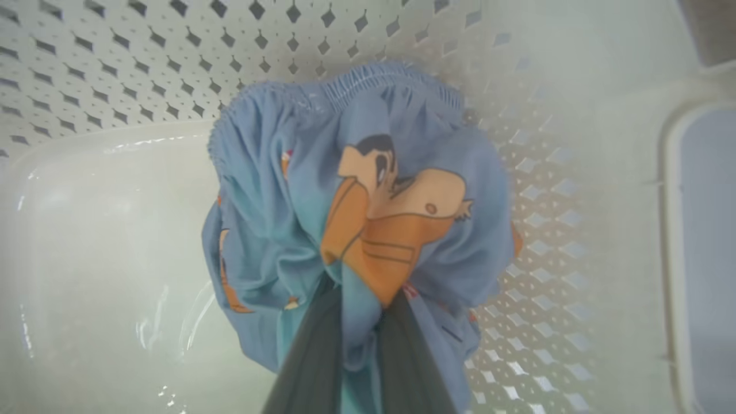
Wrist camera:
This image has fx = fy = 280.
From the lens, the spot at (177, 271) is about 152 millimeters away.
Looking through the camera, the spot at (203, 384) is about 153 millimeters away.
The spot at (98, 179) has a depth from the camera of 141 millimeters.
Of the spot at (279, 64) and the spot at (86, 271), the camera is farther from the spot at (86, 271).
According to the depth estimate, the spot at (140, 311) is 146 millimeters from the camera.
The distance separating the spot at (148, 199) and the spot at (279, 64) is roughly 107 millimeters.
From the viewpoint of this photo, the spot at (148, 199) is 149 millimeters away.
